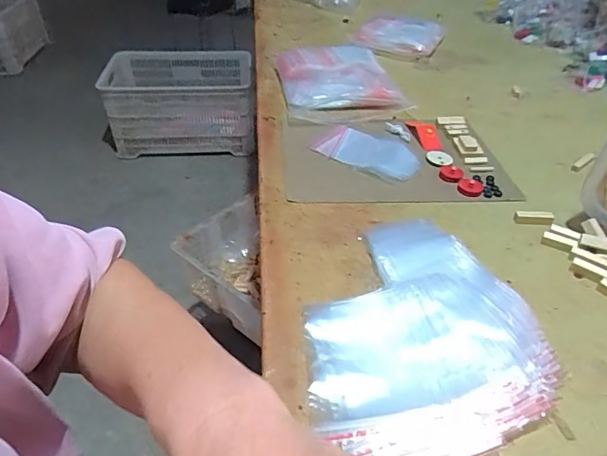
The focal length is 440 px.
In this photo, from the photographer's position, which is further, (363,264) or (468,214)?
(468,214)

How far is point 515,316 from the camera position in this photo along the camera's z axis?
1.228 feet

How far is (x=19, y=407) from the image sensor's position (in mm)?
263

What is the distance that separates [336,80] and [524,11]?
0.869 m

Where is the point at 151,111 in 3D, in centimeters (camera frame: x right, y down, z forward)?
(-64.5, -49.4, 188.3)

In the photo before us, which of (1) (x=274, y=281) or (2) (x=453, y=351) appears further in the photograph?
(1) (x=274, y=281)

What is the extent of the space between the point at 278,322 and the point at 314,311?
0.034 m

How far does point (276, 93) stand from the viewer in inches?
28.99

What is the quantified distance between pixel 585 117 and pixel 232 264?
31.89 inches

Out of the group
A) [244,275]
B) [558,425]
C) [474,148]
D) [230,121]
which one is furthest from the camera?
[230,121]

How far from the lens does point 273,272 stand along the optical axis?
0.420m

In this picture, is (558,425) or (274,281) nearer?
(558,425)

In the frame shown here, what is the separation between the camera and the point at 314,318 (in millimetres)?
381

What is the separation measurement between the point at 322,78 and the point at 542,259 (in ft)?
1.523

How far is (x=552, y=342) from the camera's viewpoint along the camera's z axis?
1.217 feet

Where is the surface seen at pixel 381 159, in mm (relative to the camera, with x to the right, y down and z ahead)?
(103, -90, 588)

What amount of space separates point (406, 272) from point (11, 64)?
91.85 inches

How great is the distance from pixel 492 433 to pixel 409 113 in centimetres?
50.7

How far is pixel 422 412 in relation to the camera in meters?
0.303

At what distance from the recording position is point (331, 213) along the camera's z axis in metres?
0.502

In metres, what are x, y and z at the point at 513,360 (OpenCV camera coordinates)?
(0.160, 0.101, 0.338)

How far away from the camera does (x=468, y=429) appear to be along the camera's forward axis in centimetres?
29.9

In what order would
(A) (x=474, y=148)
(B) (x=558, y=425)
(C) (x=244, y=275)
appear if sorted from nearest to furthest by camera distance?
(B) (x=558, y=425) → (A) (x=474, y=148) → (C) (x=244, y=275)
